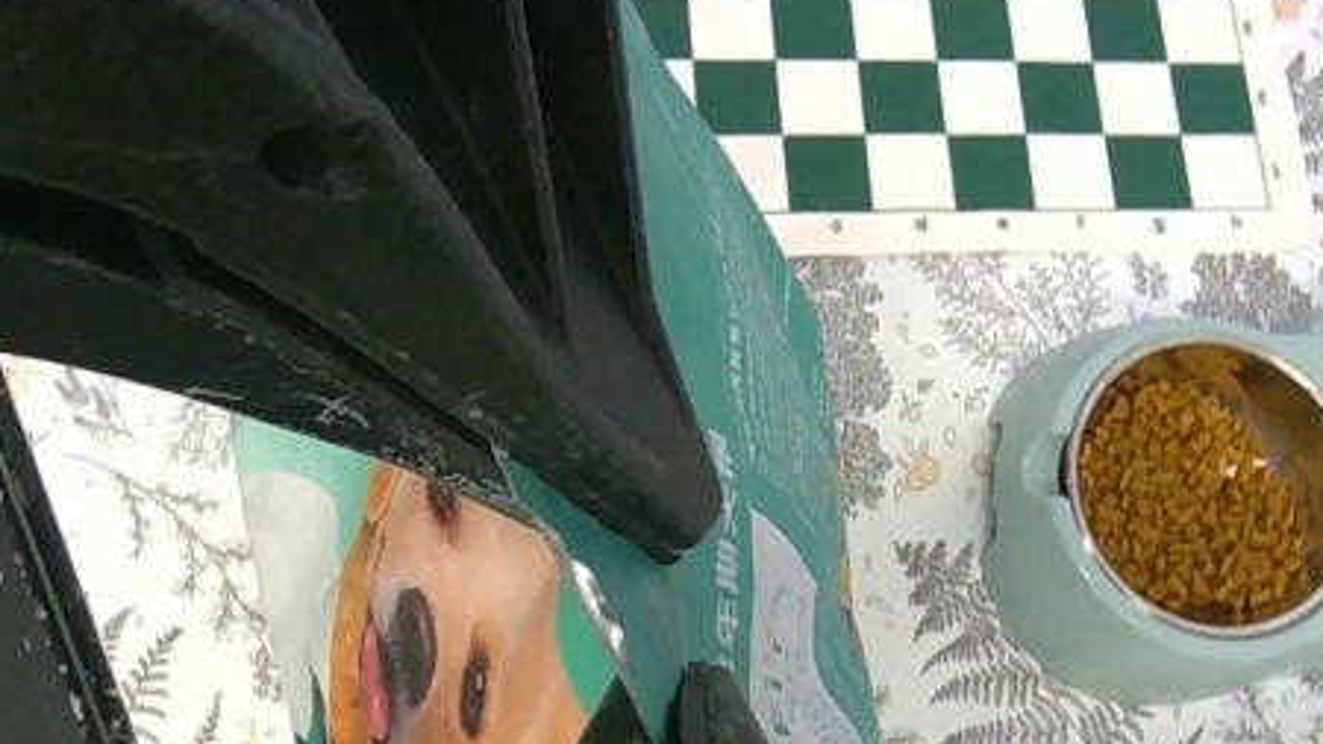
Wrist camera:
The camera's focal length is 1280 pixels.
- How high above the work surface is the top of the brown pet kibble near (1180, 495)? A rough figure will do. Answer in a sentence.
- Its top is 3 centimetres up.
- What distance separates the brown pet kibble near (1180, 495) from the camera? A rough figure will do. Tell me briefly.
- Somewhere near 51 centimetres.
